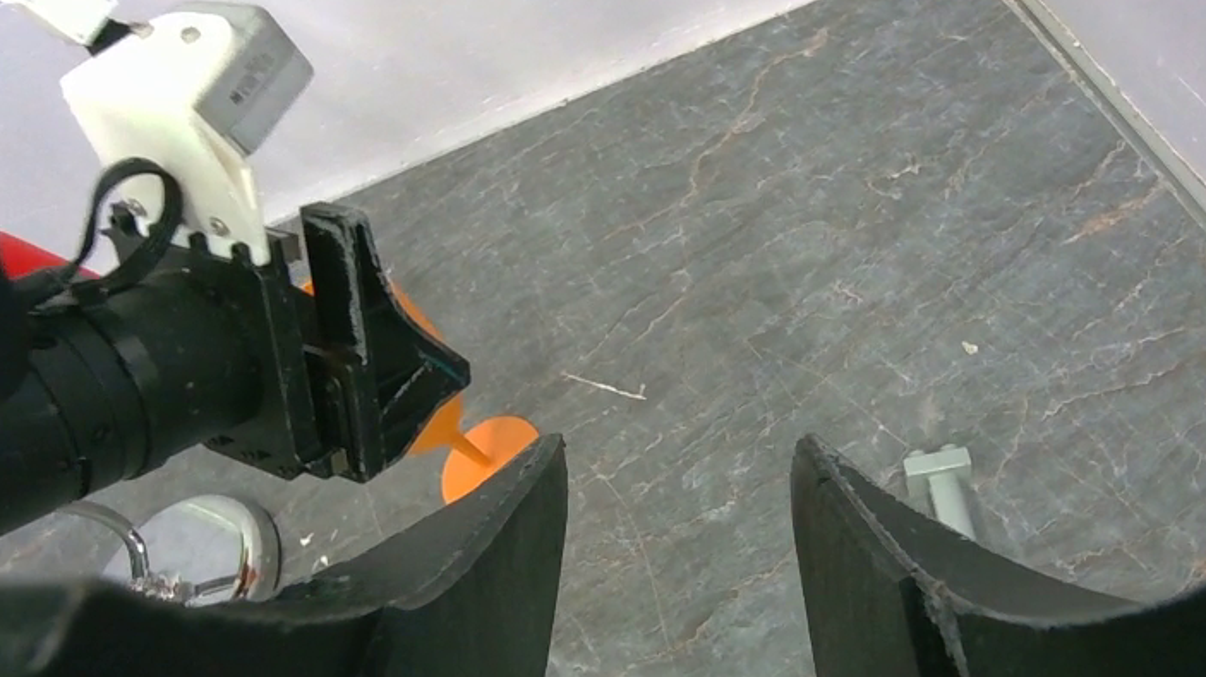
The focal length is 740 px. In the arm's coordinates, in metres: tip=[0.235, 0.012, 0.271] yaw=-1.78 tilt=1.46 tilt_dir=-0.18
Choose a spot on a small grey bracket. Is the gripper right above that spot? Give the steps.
Small grey bracket: at (944, 484)
Going straight down, the gripper lands at: (847, 673)
Error right in the image: about 0.060 m
Error up in the image: about 0.081 m
Image right, in the arm's axes = (cos(yaw), sin(yaw)) = (cos(-1.78), sin(-1.78)) = (-0.208, -0.978)
Image up, in the arm's axes = (-sin(yaw), cos(yaw)) = (0.978, -0.208)
Move = error right * image right + error up * image up = 0.060 * (-0.208, -0.978) + 0.081 * (0.978, -0.208) = (0.067, -0.076) m
Goal = tip + move = (0.235, 0.012) + (0.067, -0.076) = (0.302, -0.064) m
Length of the move = sqrt(0.067^2 + (-0.076)^2) = 0.101 m
Lined up (within 0.02 m)? 0.101 >= 0.02, so no
